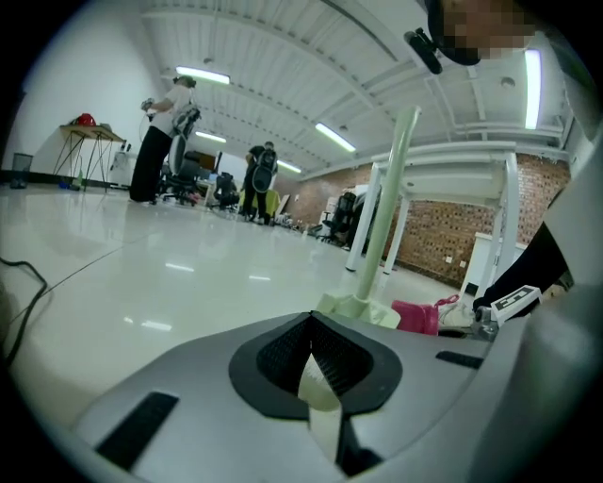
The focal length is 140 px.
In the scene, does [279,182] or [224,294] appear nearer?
[224,294]

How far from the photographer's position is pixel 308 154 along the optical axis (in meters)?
4.828

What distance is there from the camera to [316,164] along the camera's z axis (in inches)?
212.12

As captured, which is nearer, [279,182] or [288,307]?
[288,307]

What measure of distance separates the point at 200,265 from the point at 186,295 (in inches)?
6.56

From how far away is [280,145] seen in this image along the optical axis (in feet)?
15.102

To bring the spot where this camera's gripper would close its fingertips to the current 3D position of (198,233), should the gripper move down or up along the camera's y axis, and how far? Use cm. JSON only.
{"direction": "up", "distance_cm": 10.6}

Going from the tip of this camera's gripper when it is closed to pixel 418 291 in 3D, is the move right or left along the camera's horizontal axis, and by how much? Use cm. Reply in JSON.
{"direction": "right", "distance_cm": 73.0}

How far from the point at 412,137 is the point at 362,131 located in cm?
120.4

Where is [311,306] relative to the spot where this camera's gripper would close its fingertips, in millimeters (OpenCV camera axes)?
(4, 108, 235)

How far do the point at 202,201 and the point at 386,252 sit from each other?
18.266 ft

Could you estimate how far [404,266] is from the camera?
2.399 m

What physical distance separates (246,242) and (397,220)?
2.956 m

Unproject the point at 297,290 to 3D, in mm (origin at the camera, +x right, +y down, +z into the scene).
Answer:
(-29, 143, 417)

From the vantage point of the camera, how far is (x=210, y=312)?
21.1 cm

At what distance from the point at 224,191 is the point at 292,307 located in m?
4.424

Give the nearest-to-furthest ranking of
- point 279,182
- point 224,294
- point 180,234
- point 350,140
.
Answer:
point 224,294, point 180,234, point 350,140, point 279,182

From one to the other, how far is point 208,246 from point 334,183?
186.54 inches

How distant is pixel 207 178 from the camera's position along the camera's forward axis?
4076 millimetres

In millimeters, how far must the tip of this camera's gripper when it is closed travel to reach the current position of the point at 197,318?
214

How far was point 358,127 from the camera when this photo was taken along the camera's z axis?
281.0 centimetres

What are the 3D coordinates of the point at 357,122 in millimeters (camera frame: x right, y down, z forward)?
(1173, -2789, 2633)

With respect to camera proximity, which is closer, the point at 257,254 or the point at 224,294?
the point at 224,294

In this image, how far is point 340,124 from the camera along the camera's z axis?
114.25 inches

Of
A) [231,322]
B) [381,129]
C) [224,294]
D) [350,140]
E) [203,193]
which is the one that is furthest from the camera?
[203,193]

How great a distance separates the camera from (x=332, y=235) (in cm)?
311.0

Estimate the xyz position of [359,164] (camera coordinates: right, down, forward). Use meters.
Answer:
(1.563, -2.318, 3.810)
